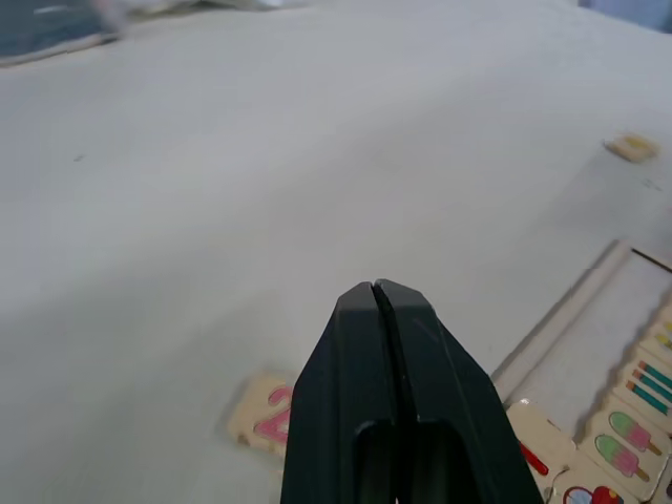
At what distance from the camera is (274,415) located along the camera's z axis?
0.529 feet

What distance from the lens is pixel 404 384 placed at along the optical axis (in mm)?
63

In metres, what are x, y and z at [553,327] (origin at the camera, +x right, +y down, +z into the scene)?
(0.108, 0.039, 0.206)

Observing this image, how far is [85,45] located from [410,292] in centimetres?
39.8

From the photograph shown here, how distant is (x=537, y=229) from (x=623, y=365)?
94 mm

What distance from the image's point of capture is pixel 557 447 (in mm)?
162

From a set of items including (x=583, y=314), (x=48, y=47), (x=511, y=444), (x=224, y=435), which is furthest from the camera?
(x=48, y=47)

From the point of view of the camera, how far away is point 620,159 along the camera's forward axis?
0.327 m

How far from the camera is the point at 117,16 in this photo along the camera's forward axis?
36.0 centimetres

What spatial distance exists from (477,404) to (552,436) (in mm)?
132

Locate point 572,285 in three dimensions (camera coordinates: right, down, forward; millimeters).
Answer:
(130, 20, 228)

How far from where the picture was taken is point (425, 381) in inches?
2.48

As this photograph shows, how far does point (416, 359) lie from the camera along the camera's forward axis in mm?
66

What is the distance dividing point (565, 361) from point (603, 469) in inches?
1.86

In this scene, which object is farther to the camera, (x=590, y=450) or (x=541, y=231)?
(x=541, y=231)

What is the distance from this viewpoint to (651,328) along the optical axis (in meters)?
0.210

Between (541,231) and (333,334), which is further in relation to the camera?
(541,231)

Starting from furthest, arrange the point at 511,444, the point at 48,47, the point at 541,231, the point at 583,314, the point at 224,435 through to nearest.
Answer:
the point at 48,47 → the point at 541,231 → the point at 583,314 → the point at 224,435 → the point at 511,444

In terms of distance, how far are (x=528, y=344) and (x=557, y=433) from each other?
42 millimetres

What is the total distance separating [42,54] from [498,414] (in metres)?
0.419

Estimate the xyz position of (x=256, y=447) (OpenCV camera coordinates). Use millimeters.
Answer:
(-30, 74, 154)

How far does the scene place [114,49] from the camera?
14.90 inches

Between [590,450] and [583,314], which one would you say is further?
[583,314]
